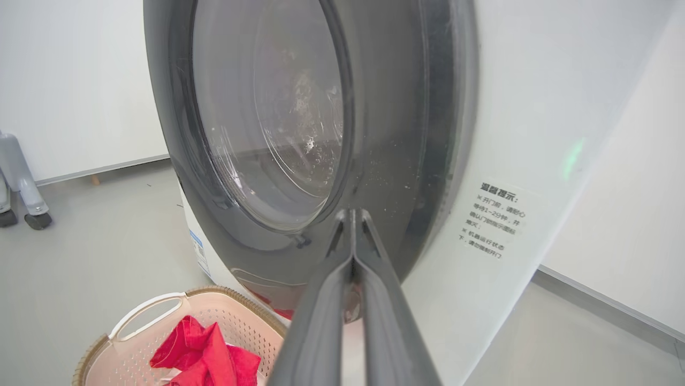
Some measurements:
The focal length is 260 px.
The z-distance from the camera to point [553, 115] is 0.138 meters.
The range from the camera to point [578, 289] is 0.710 meters.
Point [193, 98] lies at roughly 0.352 meters from the camera.
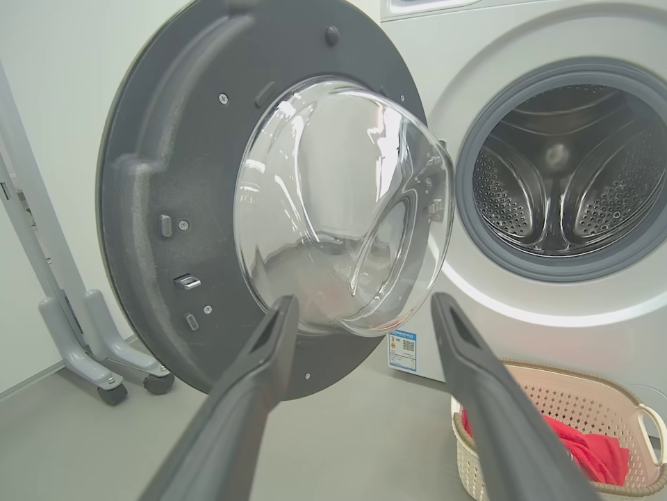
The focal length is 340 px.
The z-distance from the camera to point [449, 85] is 0.520 meters.
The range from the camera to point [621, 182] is 0.467 meters.
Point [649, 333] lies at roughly 0.497 meters from the camera.
